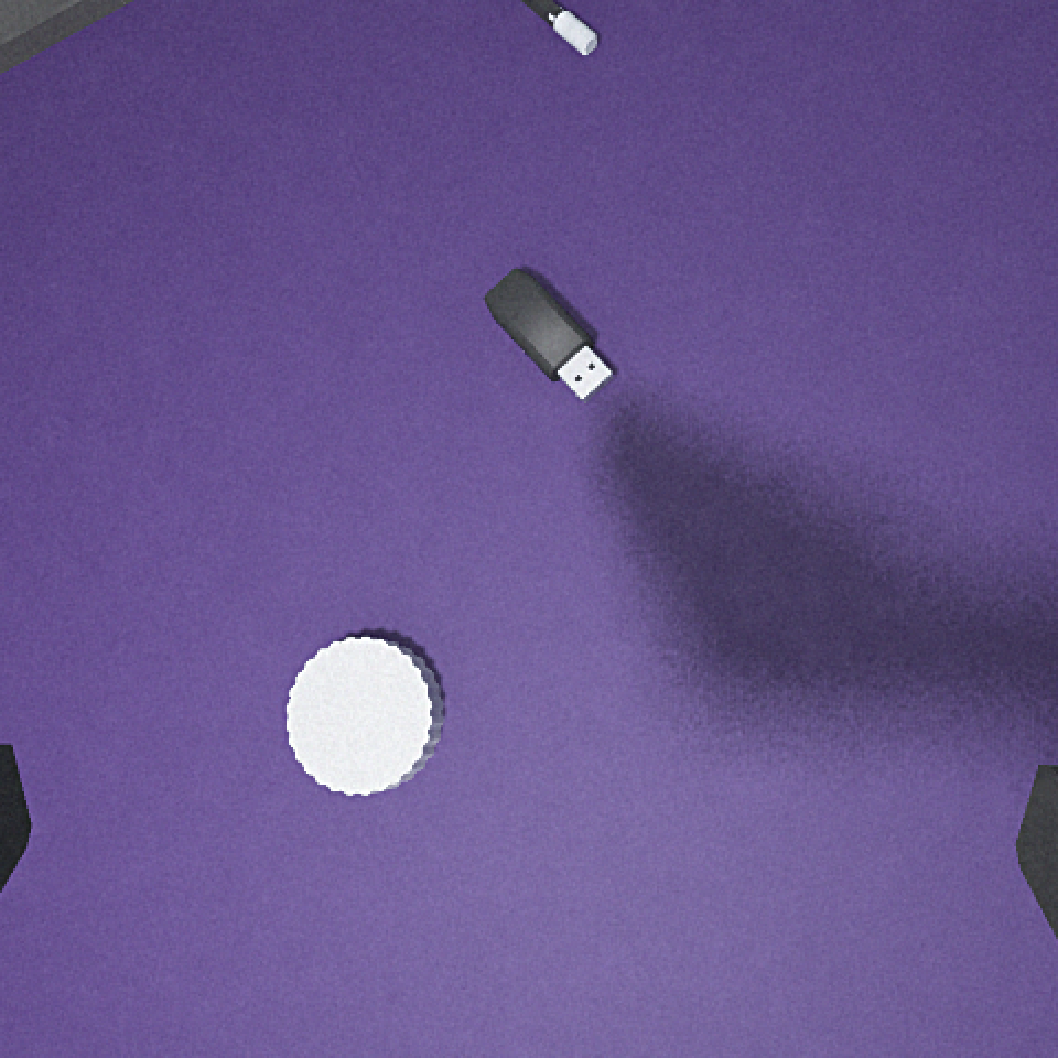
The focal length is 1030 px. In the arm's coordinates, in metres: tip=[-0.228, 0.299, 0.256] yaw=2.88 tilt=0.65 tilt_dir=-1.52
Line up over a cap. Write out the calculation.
Cap: at (364, 715)
Spot straight below the gripper: (690, 732)
Offset right in the picture ≈ -0.094 m
Offset up in the picture ≈ 0.003 m
Picture right, in the arm's axes = (cos(yaw), sin(yaw)) = (cos(2.88), sin(2.88)) = (-0.966, 0.259)
Picture up, in the arm's axes = (-sin(yaw), cos(yaw)) = (-0.259, -0.966)
Move = offset right * picture right + offset up * picture up = -0.094 * (-0.966, 0.259) + 0.003 * (-0.259, -0.966) = (0.090, -0.027) m
Goal = tip + move = (-0.228, 0.299) + (0.090, -0.027) = (-0.138, 0.272) m
Distance to move = sqrt(0.090^2 + (-0.027)^2) = 0.094 m
Lined up already (within 0.02 m)? 0.094 >= 0.02, so no
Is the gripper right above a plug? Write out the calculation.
Plug: at (547, 333)
Spot straight below the gripper: (690, 732)
Offset right in the picture ≈ -0.041 m
Offset up in the picture ≈ 0.116 m
Picture right, in the arm's axes = (cos(yaw), sin(yaw)) = (cos(2.88), sin(2.88)) = (-0.966, 0.259)
Picture up, in the arm's axes = (-sin(yaw), cos(yaw)) = (-0.259, -0.966)
Move = offset right * picture right + offset up * picture up = -0.041 * (-0.966, 0.259) + 0.116 * (-0.259, -0.966) = (0.010, -0.123) m
Goal = tip + move = (-0.228, 0.299) + (0.010, -0.123) = (-0.218, 0.176) m
Distance to move = sqrt(0.010^2 + (-0.123)^2) = 0.123 m
Lined up (within 0.02 m)? 0.123 >= 0.02, so no
